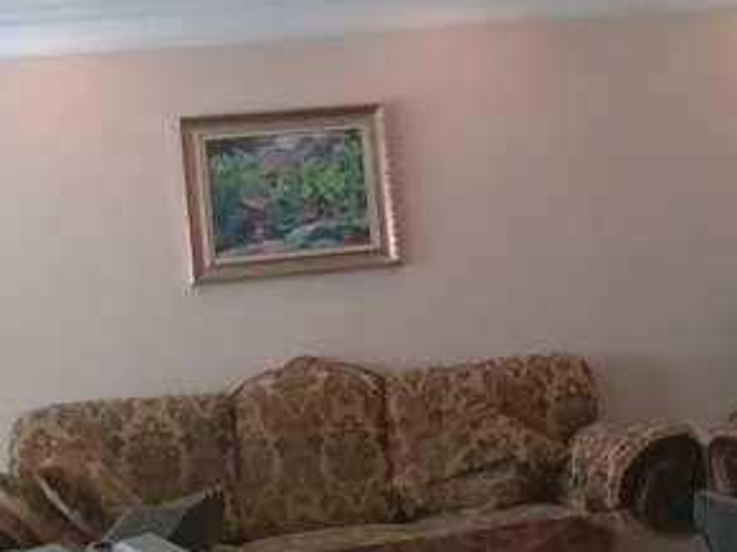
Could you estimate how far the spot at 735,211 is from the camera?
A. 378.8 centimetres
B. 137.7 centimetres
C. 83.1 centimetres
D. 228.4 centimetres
A
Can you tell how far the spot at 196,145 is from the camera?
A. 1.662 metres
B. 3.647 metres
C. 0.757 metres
B
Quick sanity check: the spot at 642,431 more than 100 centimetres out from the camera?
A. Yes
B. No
A
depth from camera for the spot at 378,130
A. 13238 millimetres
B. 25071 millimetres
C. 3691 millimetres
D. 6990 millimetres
C
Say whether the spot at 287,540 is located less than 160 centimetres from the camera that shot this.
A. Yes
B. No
B
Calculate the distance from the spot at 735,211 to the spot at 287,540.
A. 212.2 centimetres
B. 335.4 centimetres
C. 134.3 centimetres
A
